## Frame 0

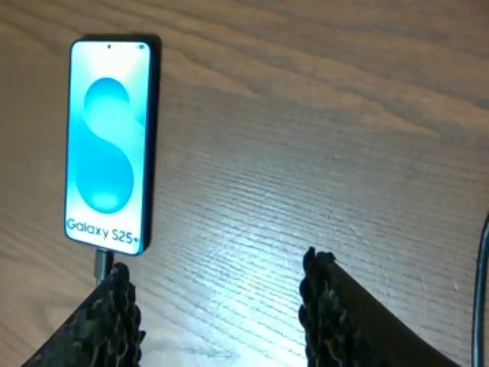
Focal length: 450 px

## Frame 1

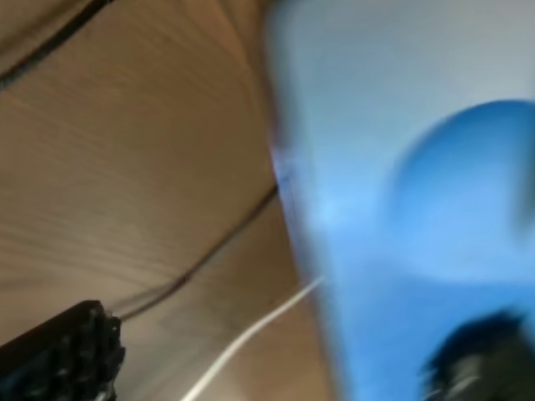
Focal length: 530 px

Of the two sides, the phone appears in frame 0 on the left.
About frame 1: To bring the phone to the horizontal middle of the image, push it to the left.
